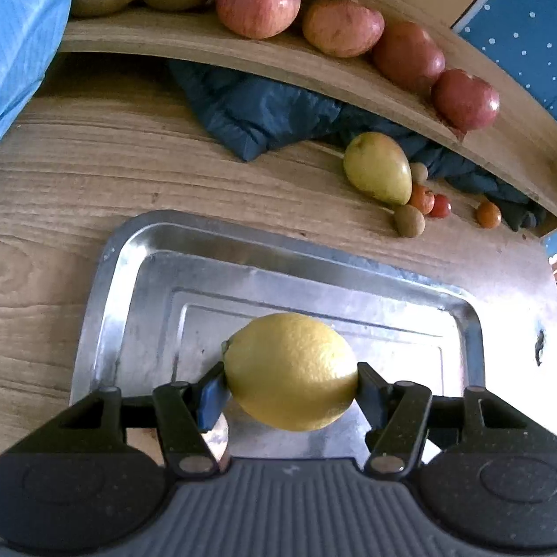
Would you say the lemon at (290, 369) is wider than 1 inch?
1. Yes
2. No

1.

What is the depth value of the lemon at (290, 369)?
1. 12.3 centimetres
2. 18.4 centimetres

1.

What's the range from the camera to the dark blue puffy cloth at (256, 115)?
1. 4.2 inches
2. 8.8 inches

2.

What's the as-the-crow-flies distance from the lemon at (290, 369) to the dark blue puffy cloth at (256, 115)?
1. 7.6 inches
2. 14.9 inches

1.

